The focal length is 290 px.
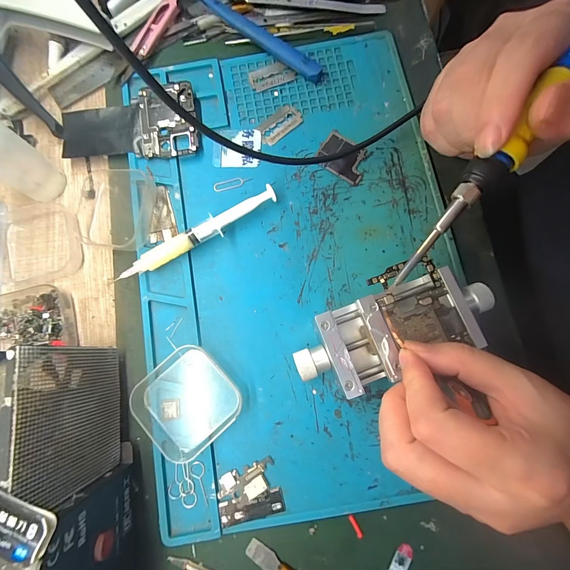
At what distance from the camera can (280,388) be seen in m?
0.21

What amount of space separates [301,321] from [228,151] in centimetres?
15.6

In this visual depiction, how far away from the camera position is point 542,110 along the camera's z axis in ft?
0.45

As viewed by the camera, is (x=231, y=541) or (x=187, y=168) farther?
(x=187, y=168)

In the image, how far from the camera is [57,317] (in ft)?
0.70

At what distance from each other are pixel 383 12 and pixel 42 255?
1.220 ft

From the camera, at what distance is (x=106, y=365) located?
0.20 metres

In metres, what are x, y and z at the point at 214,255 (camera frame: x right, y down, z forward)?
(-0.057, -0.023, 0.231)

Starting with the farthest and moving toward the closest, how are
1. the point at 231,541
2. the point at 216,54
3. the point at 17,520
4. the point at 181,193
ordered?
the point at 216,54 > the point at 181,193 > the point at 231,541 > the point at 17,520

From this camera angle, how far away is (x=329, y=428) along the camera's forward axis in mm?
205

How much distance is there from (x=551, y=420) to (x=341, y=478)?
0.13 metres

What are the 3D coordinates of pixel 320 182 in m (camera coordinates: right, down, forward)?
(0.029, -0.085, 0.243)

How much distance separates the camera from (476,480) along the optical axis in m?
0.13

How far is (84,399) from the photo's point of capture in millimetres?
176

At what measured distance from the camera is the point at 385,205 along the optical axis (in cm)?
23.9

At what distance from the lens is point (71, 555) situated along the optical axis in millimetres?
131

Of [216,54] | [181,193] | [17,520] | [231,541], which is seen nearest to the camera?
[17,520]

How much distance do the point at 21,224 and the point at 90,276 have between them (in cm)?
7.9

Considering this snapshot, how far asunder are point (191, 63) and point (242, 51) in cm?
4.8

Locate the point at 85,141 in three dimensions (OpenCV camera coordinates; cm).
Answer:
(-17.0, -12.2, 24.4)

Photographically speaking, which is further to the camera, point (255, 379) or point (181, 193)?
point (181, 193)

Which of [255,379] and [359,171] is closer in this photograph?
[255,379]

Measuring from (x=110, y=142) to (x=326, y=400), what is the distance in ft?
0.91
